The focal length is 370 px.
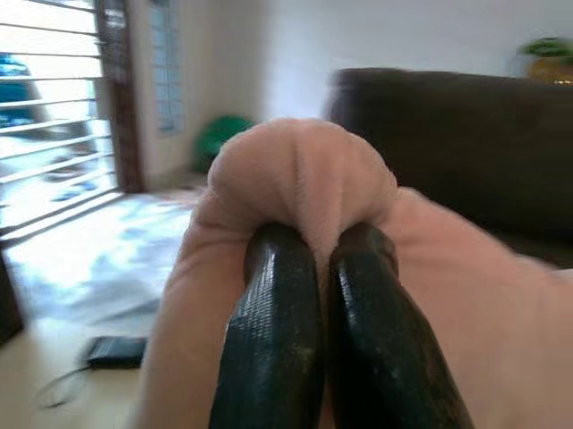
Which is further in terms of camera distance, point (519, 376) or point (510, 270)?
point (510, 270)

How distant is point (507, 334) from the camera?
0.324ft

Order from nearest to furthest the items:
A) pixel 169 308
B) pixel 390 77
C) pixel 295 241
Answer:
pixel 295 241 < pixel 169 308 < pixel 390 77

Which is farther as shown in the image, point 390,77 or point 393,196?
point 390,77

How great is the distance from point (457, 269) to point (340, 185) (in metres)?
0.051

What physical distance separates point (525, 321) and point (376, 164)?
0.062 metres

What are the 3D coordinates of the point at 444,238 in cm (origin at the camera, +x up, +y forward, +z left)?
(-0.9, 11.6, -5.0)

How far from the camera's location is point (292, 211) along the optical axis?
85 millimetres

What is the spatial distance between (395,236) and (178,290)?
67 mm

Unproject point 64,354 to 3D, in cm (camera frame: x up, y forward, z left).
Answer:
(-29.9, 74.7, 46.8)

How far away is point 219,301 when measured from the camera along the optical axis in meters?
0.100

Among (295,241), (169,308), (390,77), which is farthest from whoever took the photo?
(390,77)

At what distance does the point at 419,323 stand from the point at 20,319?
990 millimetres

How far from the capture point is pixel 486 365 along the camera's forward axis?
0.305 ft

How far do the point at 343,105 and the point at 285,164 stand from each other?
673 millimetres

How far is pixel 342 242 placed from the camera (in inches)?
3.25

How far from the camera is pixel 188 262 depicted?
0.352 feet

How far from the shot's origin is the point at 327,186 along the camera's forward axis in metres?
0.084

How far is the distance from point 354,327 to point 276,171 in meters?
0.041

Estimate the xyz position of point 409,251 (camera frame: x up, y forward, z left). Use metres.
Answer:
(-0.012, 0.111, -0.037)

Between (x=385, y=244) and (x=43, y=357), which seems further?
(x=43, y=357)

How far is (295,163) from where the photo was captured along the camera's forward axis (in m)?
0.085

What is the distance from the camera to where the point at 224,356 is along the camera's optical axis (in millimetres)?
61
